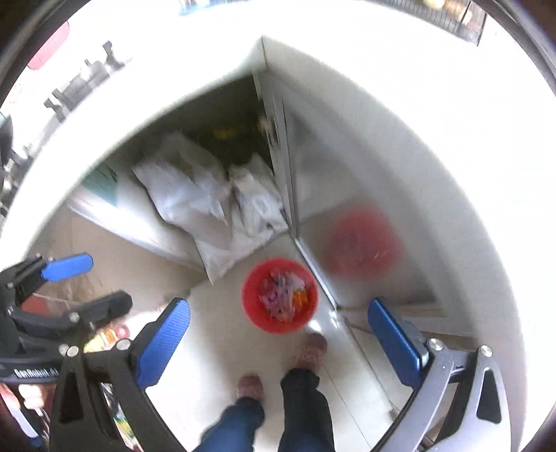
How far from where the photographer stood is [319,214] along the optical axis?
36.4 centimetres

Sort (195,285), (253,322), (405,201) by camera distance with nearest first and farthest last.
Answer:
(405,201)
(253,322)
(195,285)

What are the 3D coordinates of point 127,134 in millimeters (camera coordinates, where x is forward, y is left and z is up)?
(173, 174, 117)

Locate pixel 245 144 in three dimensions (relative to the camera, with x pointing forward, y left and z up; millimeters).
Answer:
(543, 98, 260)

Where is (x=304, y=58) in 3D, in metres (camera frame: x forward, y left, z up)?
(0.110, -0.017, 0.128)

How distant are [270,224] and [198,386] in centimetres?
77.9

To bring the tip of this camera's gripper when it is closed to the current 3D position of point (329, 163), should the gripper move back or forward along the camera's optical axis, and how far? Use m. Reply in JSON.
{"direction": "forward", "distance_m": 0.086}

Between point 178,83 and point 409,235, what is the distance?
251 mm

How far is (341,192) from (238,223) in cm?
56.9

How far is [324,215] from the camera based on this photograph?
1.122 feet

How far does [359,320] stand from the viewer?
0.500 m

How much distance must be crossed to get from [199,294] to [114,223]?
593mm

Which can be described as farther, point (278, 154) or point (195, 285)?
point (195, 285)

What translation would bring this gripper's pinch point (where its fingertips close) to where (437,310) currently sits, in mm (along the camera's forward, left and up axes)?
(4, -130, -24)

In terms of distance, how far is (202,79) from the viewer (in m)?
0.168

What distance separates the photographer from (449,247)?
0.085m

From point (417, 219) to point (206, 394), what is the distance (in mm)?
1008

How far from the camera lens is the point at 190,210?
508mm

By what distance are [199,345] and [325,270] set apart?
623mm

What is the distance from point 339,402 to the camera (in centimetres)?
64.0

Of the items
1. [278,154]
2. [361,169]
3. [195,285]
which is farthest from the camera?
[195,285]

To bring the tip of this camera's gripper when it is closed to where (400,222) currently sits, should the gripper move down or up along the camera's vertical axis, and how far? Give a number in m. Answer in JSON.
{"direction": "up", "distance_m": 0.047}

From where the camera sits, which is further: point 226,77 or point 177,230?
point 177,230

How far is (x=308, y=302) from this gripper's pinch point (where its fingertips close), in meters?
0.594

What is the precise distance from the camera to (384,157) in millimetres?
107

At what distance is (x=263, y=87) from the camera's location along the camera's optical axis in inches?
8.75

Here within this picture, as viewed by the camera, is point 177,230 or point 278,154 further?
point 177,230
